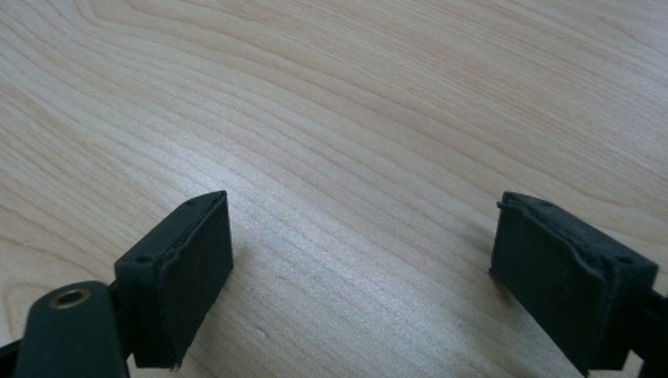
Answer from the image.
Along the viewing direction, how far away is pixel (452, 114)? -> 13.0 cm
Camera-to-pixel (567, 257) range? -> 6.6 cm
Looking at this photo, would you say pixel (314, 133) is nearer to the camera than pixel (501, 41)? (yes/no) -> Yes
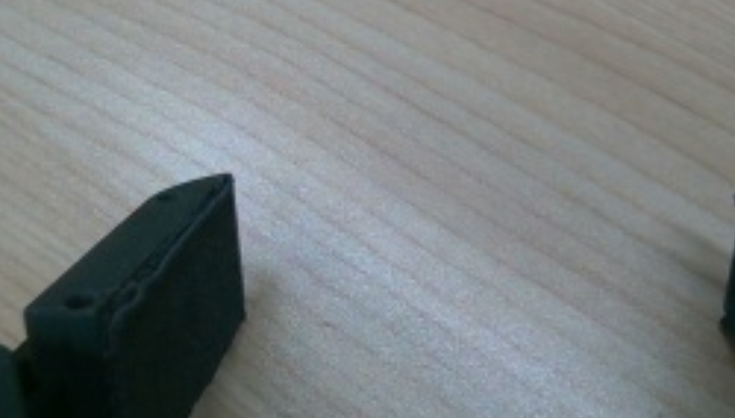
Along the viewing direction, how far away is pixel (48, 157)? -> 12.2 cm
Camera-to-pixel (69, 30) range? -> 13.5 cm
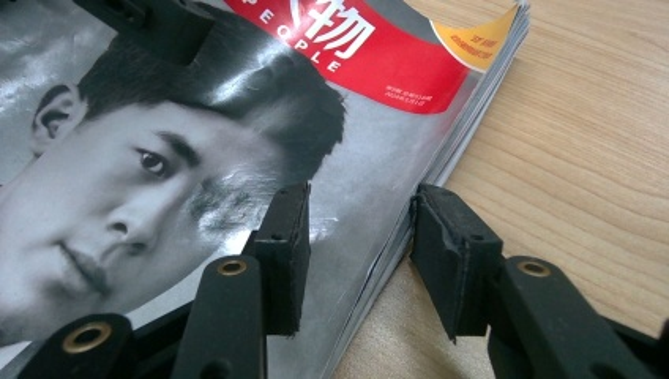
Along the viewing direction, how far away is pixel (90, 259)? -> 9.6 cm
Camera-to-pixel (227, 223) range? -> 10.2 cm
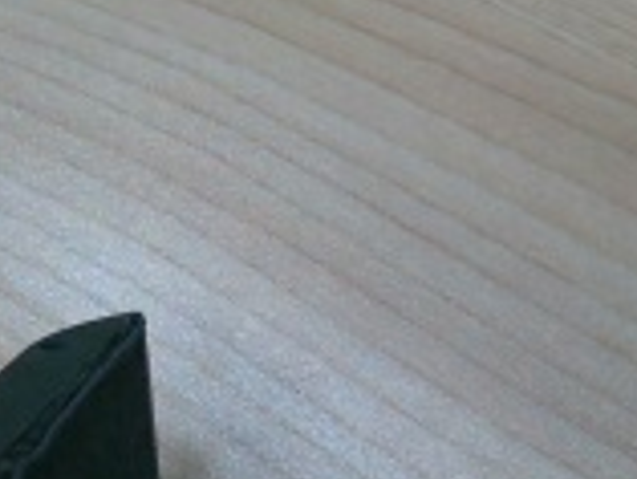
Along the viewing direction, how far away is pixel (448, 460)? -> 10.2 cm
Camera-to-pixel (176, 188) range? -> 12.8 cm
